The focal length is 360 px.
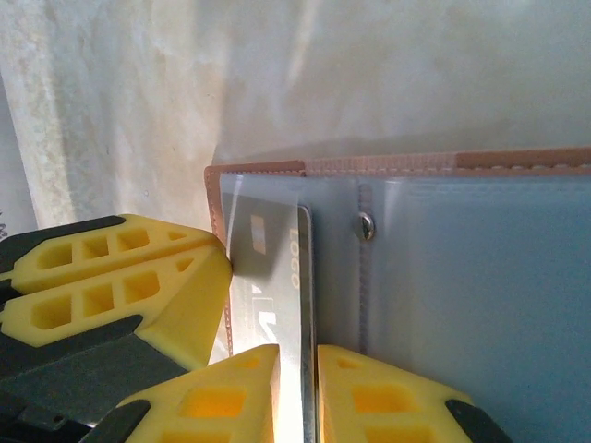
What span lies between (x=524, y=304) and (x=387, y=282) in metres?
0.029

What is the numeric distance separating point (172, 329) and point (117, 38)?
0.156 m

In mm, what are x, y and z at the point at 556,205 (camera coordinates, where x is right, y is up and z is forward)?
(42, 3, 58)

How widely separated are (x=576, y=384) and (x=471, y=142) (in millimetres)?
46

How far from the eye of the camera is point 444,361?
79 millimetres

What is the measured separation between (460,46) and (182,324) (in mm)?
98

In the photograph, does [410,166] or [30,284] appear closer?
[410,166]

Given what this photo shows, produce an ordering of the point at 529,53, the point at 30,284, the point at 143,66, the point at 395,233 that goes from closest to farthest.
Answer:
the point at 529,53 < the point at 395,233 < the point at 30,284 < the point at 143,66

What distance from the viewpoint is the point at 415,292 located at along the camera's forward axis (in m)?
0.081

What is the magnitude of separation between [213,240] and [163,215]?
0.072 meters

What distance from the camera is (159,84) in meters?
0.159

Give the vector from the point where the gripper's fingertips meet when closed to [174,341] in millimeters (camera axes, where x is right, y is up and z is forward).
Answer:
(-35, 2, 10)

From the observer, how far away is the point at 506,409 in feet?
0.234

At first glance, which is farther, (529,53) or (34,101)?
(34,101)

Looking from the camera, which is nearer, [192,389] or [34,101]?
[192,389]

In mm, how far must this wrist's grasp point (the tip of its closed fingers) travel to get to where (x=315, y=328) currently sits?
16

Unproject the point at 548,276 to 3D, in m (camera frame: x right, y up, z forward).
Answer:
(0.043, -0.009, 0.061)

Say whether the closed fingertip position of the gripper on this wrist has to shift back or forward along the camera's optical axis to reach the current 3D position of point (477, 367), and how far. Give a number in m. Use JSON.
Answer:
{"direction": "back", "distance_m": 0.020}

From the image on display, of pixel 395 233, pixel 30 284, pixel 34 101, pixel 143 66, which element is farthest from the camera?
pixel 34 101

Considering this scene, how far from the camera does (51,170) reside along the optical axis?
0.377 meters

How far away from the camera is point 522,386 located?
68mm

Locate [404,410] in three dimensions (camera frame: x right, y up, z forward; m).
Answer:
(0.020, -0.035, 0.068)

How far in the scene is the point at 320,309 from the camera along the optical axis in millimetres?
106

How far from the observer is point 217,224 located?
14.5 cm

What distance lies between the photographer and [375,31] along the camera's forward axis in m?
0.080

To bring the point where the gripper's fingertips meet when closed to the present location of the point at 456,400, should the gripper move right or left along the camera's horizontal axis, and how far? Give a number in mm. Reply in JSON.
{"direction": "right", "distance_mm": 28}

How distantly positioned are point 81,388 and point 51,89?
0.975 ft
